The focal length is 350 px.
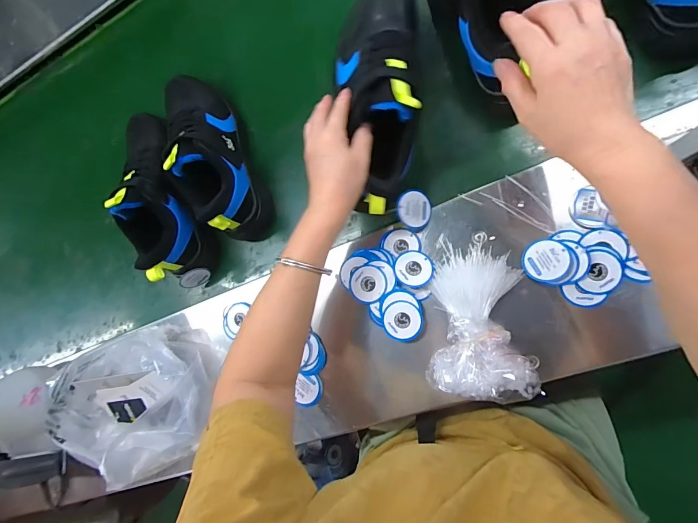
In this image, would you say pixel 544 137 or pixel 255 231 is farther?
pixel 255 231

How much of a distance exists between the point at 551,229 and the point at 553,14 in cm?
22.2

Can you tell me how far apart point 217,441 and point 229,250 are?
0.33 m

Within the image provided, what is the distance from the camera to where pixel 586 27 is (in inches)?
10.27

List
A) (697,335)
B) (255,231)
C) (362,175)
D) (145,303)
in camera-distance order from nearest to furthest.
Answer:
(697,335), (362,175), (255,231), (145,303)

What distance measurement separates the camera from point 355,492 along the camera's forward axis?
27.1cm

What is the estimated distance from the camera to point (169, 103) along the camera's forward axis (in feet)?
1.77

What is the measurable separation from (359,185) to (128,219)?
361mm

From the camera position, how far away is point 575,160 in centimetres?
27.4

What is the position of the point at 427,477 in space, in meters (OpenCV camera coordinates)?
(0.066, 0.184, 0.300)

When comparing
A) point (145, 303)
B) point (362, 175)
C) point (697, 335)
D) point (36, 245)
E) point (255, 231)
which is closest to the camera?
point (697, 335)

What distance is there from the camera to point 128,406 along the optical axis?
0.51 m

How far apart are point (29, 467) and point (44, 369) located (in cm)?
14.9

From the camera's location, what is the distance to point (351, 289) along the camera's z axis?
0.46 metres

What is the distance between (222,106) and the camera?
1.843 ft

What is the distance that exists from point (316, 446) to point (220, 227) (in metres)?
0.61

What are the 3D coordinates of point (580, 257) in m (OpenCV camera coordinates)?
(0.255, -0.004, 0.388)

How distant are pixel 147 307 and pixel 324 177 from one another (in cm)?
43.9

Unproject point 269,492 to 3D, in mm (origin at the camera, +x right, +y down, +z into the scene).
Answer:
(-59, 170, 260)

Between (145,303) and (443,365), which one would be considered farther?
(145,303)

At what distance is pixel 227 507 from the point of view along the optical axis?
0.24 metres

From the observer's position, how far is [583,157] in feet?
0.88

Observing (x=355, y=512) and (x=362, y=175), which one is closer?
(x=355, y=512)
